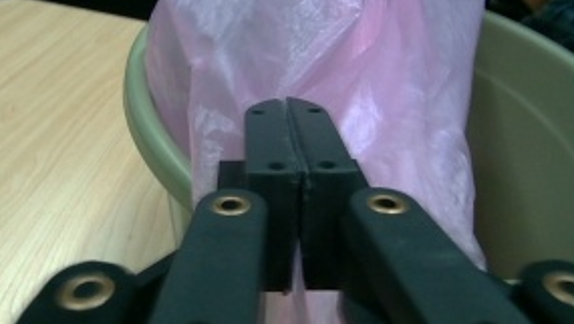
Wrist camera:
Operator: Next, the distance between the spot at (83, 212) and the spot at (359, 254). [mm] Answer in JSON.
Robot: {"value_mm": 331}
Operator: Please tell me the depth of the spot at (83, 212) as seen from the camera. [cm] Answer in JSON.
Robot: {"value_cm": 34.9}
